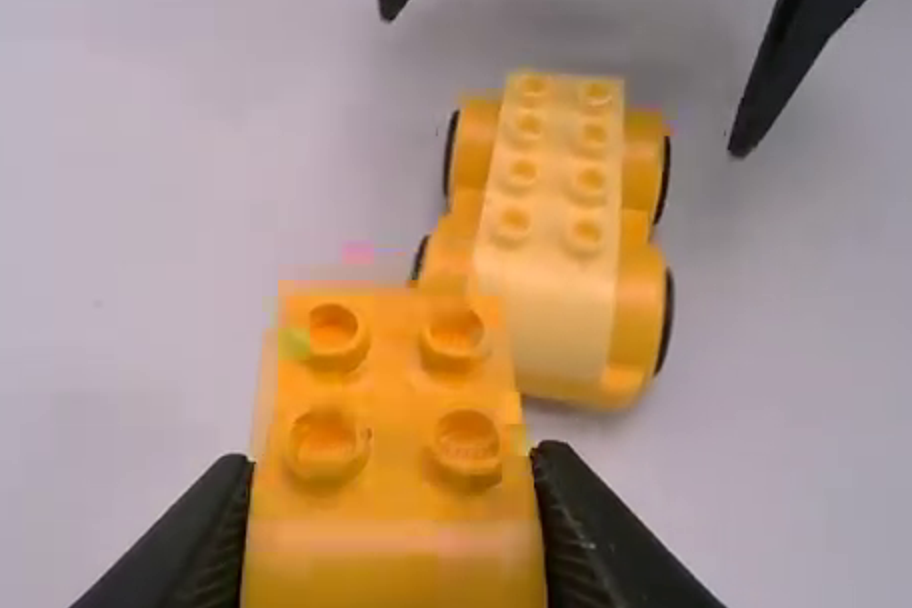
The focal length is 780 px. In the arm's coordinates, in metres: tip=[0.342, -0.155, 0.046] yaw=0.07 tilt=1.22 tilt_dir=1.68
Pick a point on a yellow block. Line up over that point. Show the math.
Yellow block: pixel (393, 591)
Where the gripper would land: (395, 491)
Offset right in the picture ≈ 0.001 m
Offset up in the picture ≈ -0.013 m
Picture right, in the arm's axes = (cos(yaw), sin(yaw)) = (cos(0.07), sin(0.07)) = (0.998, 0.070)
Picture up, in the arm's axes = (-sin(yaw), cos(yaw)) = (-0.070, 0.998)
Move = offset right * picture right + offset up * picture up = 0.001 * (0.998, 0.070) + (-0.013) * (-0.070, 0.998) = (0.002, -0.013) m
Target = tip + move = (0.342, -0.155) + (0.002, -0.013) = (0.344, -0.168) m
Length of the move = sqrt(0.002^2 + (-0.013)^2) = 0.013 m
Lined up before moving (within 0.02 m)? 0.013 < 0.02, so yes
